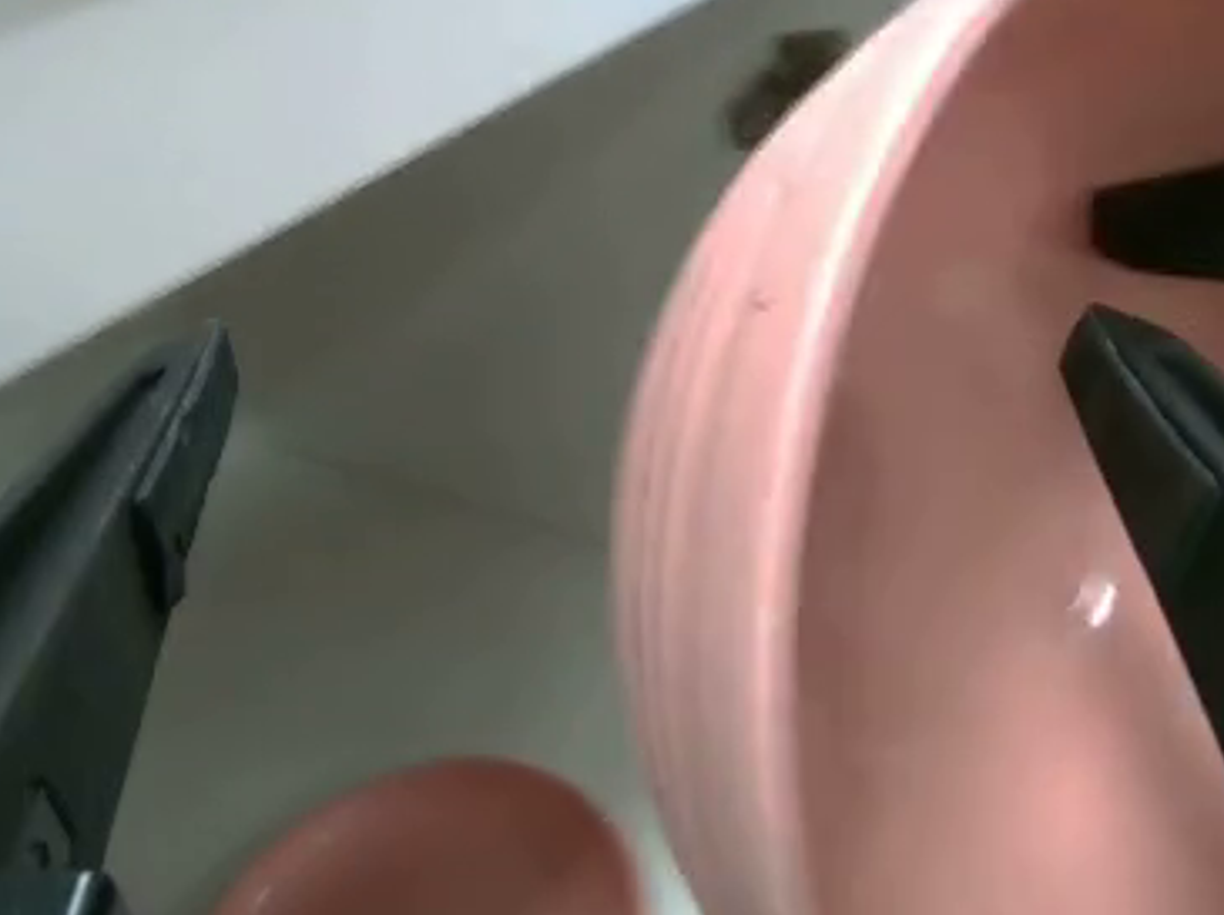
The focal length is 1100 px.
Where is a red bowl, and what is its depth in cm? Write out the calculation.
Position in the image: (437, 859)
Opposite edges: (256, 859), (632, 859)
Size in the image = 632 - 256 = 376 px
Actual size ≈ 13.0 cm
Depth = focal length * actual size / size in the image = 1100 * 13.0 / 376 = 38.0 cm
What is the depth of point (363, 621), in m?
0.55
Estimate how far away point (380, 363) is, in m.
0.56
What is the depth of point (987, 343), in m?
0.17
